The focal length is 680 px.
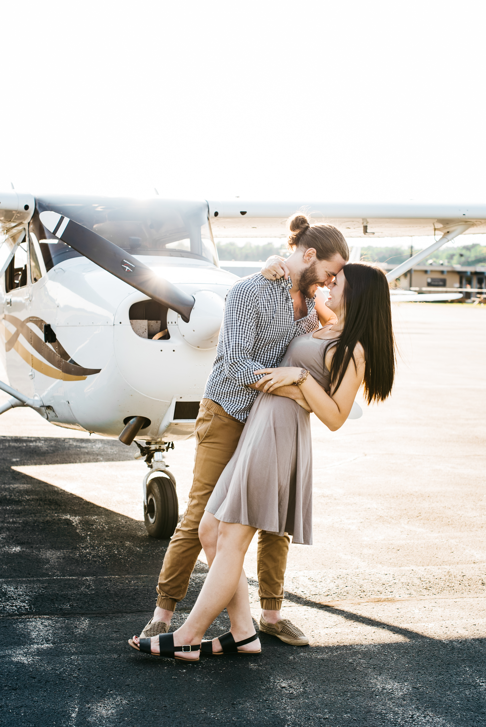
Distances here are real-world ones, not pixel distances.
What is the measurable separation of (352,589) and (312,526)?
1207 mm

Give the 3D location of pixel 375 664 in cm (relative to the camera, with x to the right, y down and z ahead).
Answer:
(58, 131, 297)

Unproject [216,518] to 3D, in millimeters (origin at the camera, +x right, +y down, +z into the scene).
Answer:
(-111, 647, 2855)

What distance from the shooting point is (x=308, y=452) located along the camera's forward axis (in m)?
2.94

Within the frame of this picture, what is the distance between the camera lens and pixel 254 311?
9.16ft

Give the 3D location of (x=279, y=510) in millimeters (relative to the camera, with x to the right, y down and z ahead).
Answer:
(155, 619, 2879)

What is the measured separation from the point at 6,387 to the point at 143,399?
6.80 feet

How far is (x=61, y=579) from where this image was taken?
3.93 metres

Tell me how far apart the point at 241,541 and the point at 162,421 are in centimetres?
154

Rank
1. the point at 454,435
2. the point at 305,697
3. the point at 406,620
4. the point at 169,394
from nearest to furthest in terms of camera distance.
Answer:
the point at 305,697 < the point at 406,620 < the point at 169,394 < the point at 454,435

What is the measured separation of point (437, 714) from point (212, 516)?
3.73 feet

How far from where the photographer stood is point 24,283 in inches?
221

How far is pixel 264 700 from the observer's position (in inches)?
104

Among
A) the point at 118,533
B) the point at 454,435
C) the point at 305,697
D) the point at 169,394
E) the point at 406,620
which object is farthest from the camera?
the point at 454,435

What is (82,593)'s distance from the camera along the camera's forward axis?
12.3 ft

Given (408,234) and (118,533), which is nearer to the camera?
(118,533)

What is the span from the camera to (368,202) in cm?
735

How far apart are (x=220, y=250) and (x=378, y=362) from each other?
4533 centimetres

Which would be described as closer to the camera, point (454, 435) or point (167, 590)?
point (167, 590)

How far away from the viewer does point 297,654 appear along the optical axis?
10.1 feet

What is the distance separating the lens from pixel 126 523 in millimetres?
5141

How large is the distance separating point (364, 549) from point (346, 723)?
82.9 inches

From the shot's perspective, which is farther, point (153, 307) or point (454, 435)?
point (454, 435)
